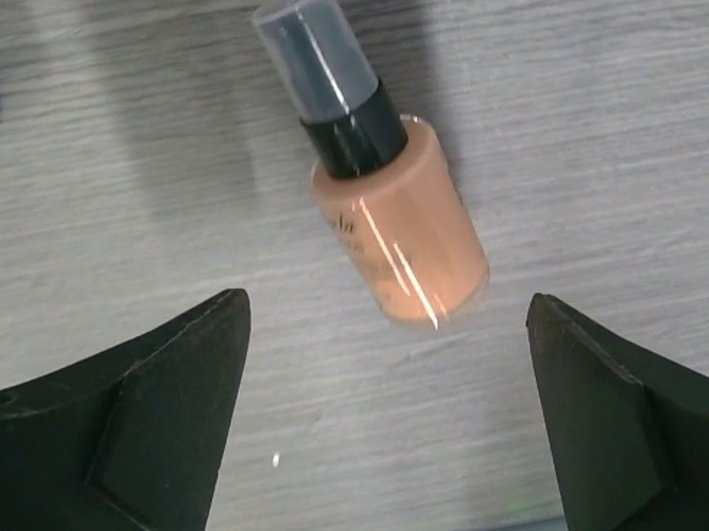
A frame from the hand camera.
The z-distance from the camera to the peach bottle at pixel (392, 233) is 0.142 m.
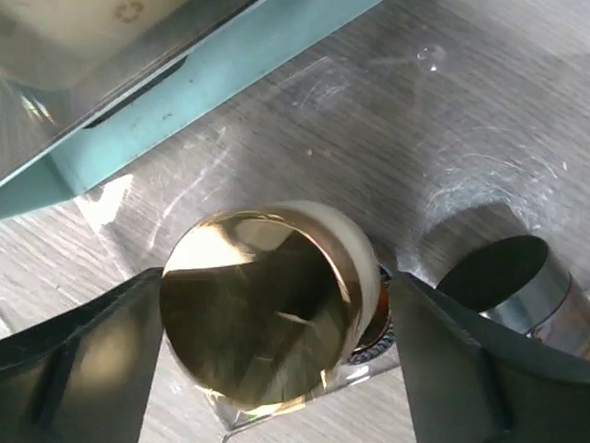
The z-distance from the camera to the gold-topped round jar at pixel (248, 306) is 0.123 m.
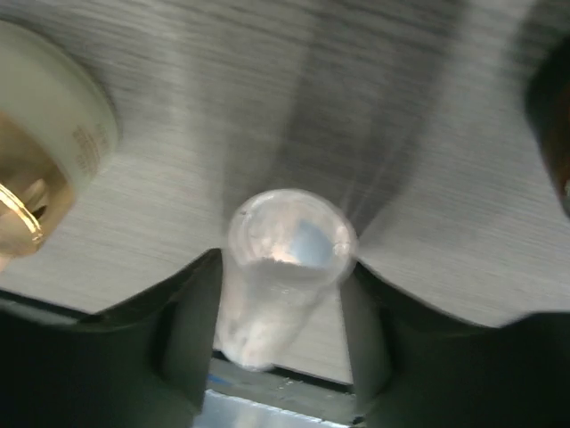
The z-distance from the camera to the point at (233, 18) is 0.087 m.
